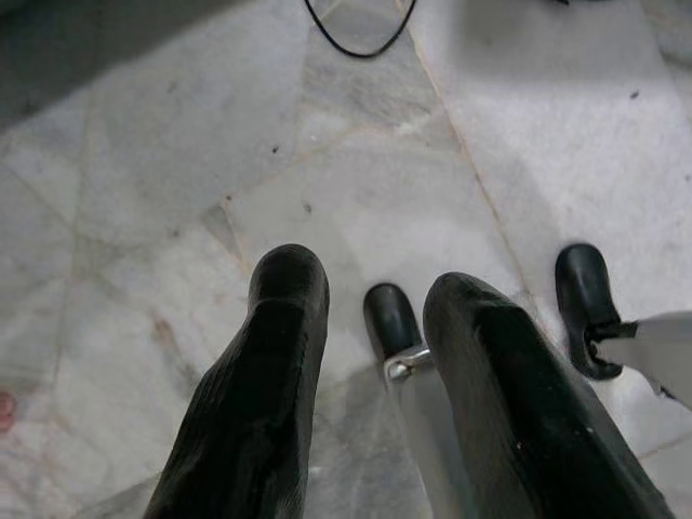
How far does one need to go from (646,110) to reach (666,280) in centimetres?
23.7

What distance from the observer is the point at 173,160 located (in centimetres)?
61.9

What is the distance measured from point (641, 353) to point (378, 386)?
330mm

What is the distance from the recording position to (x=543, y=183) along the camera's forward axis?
0.607 m

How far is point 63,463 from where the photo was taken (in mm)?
670

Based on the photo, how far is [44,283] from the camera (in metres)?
0.641

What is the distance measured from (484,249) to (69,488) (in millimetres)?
720

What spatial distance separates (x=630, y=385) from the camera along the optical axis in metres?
0.631

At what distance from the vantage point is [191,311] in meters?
0.639

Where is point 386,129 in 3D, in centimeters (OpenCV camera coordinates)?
(5.1, -18.2, 60.6)

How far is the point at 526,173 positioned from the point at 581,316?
0.208m

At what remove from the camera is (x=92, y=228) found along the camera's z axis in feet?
2.073

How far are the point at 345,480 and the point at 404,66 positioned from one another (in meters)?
0.598

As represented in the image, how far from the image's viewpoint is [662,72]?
1.936ft

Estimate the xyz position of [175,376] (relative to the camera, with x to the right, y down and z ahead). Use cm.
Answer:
(-25.7, 17.1, 65.0)

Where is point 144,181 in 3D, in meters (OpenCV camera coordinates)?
(-0.291, -0.114, 0.624)

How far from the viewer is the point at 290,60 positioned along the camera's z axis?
0.600 meters

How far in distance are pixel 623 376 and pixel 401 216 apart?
39.4cm
